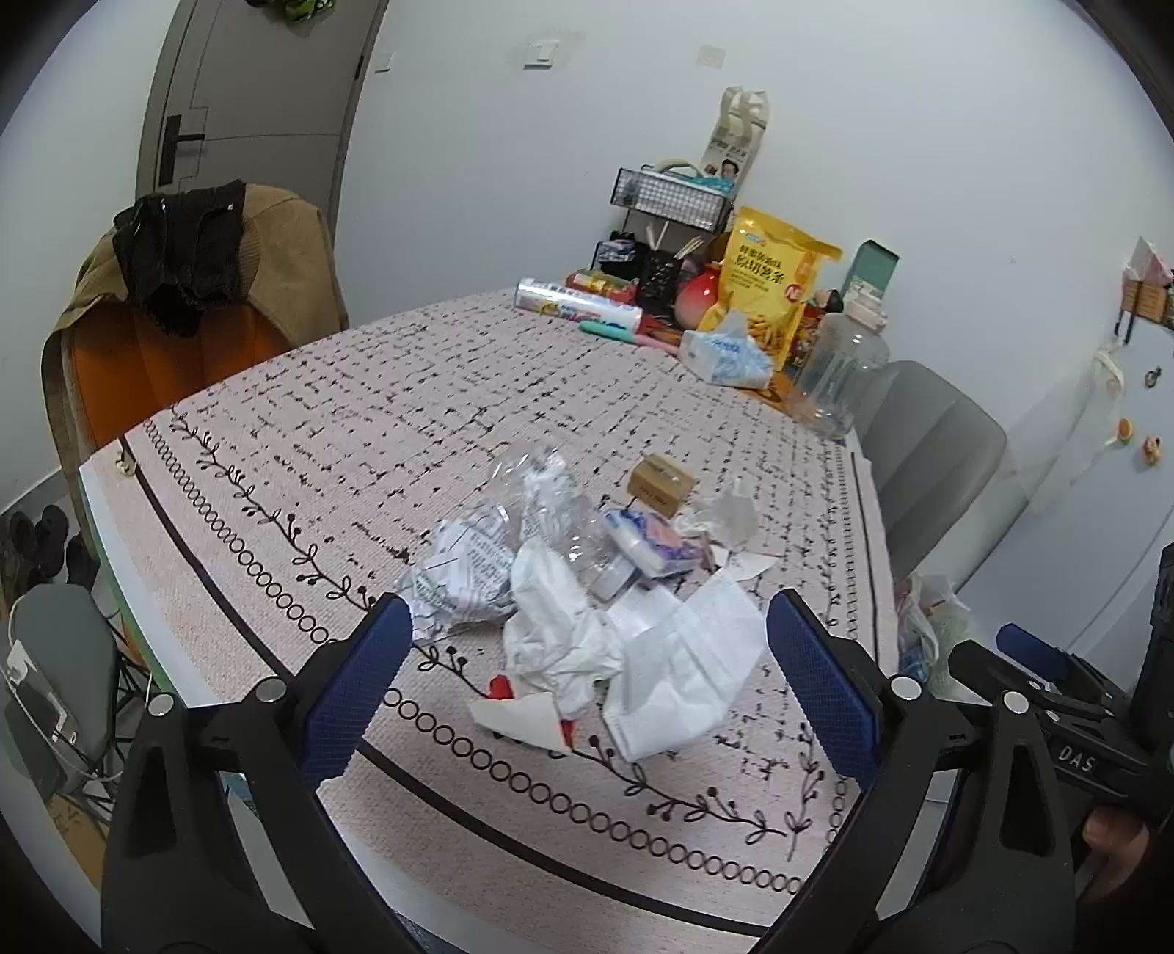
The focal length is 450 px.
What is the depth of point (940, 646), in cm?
79.0
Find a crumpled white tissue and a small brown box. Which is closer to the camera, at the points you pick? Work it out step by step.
Crumpled white tissue: at (558, 624), depth ≈ 18.5 cm
Small brown box: at (661, 481), depth ≈ 36.0 cm
Comparison: 18.5 < 36.0
Closer: crumpled white tissue
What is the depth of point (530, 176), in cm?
108.5
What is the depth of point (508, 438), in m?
0.391
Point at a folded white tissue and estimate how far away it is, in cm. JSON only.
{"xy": [683, 676], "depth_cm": 22.5}
